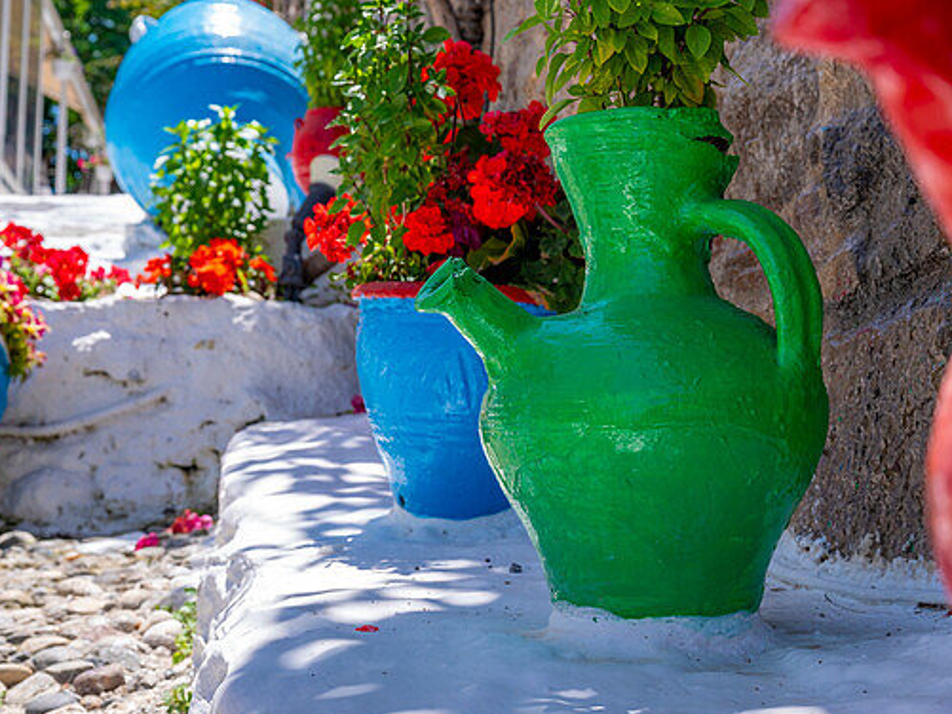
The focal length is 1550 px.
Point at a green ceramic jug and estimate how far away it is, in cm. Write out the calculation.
Location: (652, 376)
Endpoints: (639, 109), (660, 616)
Size in the image = sqrt((660 - 639)^2 + (616 - 109)^2) = 507 px
Actual size: about 34.2 cm
Distance = focal length * actual size / size in the image = 1550 * 34.2 / 507 = 104.6 cm
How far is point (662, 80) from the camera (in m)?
1.135
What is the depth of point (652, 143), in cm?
108.8
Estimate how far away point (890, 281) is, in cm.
125.8
